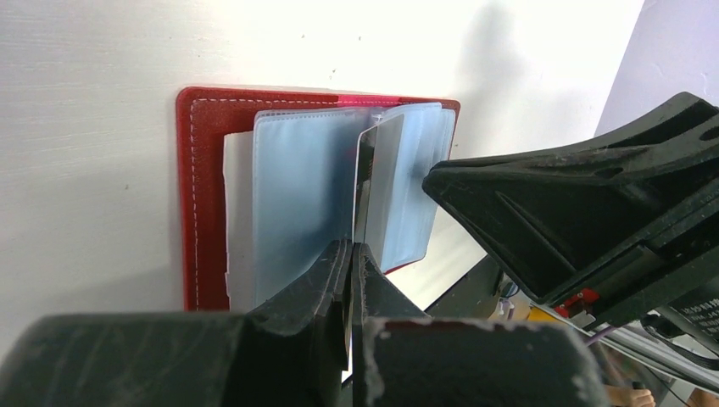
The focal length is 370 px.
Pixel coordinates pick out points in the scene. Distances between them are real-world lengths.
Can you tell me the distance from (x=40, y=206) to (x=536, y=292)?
0.606ft

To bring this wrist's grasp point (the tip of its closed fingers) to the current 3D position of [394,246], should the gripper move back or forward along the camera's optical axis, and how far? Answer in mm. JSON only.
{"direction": "forward", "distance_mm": 50}

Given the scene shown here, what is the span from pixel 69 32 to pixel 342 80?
0.086m

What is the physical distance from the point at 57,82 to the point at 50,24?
12 mm

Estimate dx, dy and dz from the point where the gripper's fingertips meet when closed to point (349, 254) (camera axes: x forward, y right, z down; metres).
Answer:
(-0.026, 0.000, -0.001)

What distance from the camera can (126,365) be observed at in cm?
3.1

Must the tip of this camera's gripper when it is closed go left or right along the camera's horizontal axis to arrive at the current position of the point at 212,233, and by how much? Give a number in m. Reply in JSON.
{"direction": "left", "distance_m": 0.045}

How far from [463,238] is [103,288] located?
269mm

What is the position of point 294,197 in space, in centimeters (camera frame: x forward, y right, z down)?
(13.5, -2.6, -0.4)

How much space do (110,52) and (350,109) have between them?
0.082 metres

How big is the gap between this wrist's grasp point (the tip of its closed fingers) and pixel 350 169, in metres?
0.034

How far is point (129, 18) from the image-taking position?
0.278ft

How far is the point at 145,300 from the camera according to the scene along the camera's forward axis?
0.113 meters

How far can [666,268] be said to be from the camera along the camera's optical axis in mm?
144

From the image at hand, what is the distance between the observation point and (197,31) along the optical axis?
97 millimetres

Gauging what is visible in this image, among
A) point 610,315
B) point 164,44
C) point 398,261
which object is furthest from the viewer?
point 398,261

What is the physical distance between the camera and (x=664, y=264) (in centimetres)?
14.5

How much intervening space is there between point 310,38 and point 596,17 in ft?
1.313

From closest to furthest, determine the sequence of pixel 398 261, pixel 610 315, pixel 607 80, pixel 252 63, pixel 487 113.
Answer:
pixel 252 63, pixel 610 315, pixel 398 261, pixel 487 113, pixel 607 80

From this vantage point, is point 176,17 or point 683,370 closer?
point 176,17

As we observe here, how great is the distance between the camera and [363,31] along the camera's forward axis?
143 millimetres

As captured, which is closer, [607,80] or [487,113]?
[487,113]

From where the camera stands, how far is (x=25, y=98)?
77mm

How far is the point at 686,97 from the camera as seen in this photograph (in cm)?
16.1

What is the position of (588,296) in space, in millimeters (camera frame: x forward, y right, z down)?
(163, 100, 40)

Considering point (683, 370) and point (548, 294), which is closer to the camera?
point (548, 294)

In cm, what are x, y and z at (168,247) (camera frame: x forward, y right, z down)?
(11.2, -6.0, 1.2)
